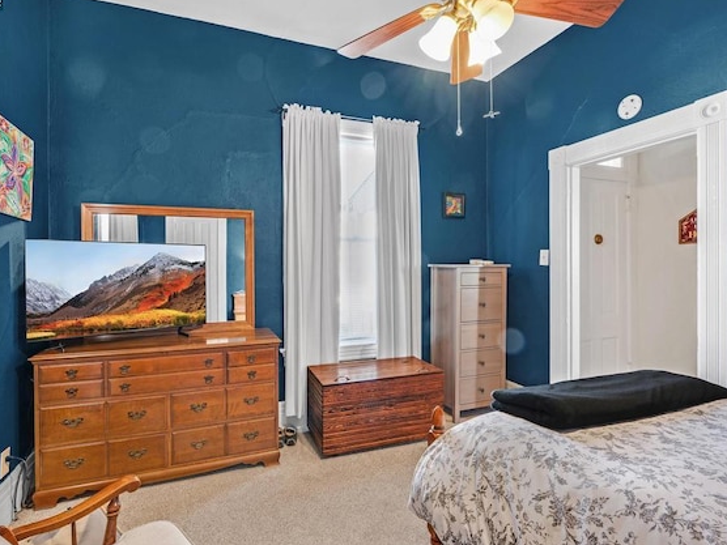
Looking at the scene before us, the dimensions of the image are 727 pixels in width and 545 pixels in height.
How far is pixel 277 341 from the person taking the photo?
251cm

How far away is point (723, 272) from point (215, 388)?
9.79 ft

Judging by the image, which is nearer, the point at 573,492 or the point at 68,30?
the point at 573,492

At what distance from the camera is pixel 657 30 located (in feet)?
8.14

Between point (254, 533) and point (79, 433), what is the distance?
1.13 metres

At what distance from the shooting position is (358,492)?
2.25 m

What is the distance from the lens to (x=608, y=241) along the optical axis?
11.8ft

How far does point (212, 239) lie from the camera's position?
2.84 m

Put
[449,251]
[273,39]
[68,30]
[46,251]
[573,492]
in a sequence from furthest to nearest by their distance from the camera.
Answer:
[449,251]
[273,39]
[68,30]
[46,251]
[573,492]

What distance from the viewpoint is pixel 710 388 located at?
1766mm

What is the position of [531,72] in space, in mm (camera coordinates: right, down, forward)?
(1437, -1716, 3362)

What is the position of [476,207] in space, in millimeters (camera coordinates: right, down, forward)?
(1102, -640, 3818)

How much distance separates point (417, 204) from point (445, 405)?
5.81ft

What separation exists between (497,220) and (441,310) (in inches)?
42.4

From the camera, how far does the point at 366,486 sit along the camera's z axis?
7.58ft

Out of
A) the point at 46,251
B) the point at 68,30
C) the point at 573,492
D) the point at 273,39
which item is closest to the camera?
the point at 573,492

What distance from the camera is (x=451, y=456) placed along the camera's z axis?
1435 mm

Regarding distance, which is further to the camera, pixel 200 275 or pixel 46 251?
pixel 200 275

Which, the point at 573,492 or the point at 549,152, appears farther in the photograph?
the point at 549,152

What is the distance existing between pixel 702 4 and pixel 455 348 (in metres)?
2.64

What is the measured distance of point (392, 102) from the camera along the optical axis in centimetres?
344

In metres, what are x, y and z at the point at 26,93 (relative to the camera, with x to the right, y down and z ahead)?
(-1.99, -1.06, 2.22)

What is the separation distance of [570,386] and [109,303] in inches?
102
